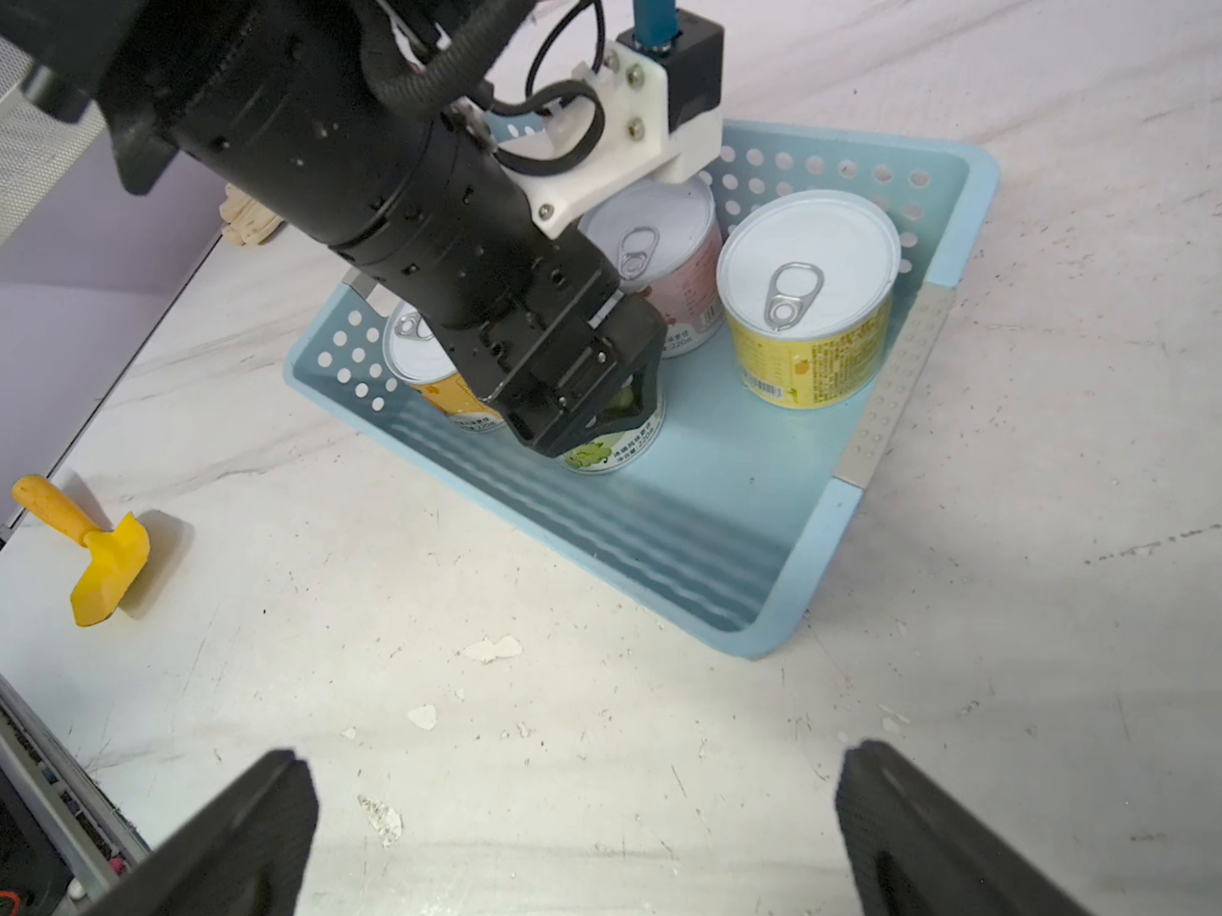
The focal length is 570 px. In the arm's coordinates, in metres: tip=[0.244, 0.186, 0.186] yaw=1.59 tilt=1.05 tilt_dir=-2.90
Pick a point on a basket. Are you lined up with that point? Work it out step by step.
Basket: at (717, 517)
Going straight down, the gripper lands at: (723, 803)
Gap right in the image ~ 0.013 m
Gap up in the image ~ 0.115 m
Image right, in the arm's axes = (cos(yaw), sin(yaw)) = (cos(1.59), sin(1.59)) = (-0.019, 1.000)
Image up, in the arm's axes = (-sin(yaw), cos(yaw)) = (-1.000, -0.019)
Move = gap right * image right + gap up * image up = 0.013 * (-0.019, 1.000) + 0.115 * (-1.000, -0.019) = (-0.115, 0.011) m
Target = tip + move = (0.244, 0.186) + (-0.115, 0.011) = (0.129, 0.197) m
Length of the move = sqrt((-0.115)**2 + 0.011**2) = 0.116 m
Lined up (within 0.02 m)? 0.116 >= 0.02, so no
